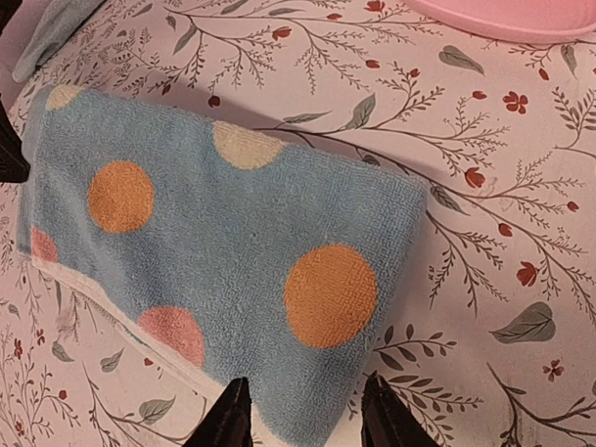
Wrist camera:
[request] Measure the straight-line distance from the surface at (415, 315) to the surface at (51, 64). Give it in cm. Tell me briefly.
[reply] Roughly 54.6 cm.
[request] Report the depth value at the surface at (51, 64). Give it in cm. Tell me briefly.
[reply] Approximately 35.9 cm.
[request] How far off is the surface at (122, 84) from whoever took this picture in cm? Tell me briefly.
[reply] Its depth is about 26.6 cm.
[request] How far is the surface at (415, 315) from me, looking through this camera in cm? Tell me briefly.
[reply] It's about 14.3 cm away.
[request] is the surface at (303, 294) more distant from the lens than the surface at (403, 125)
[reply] Nope.
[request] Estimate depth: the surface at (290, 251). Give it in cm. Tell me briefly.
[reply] Approximately 15.0 cm.
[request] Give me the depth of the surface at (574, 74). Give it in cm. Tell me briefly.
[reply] Close to 15.0 cm.
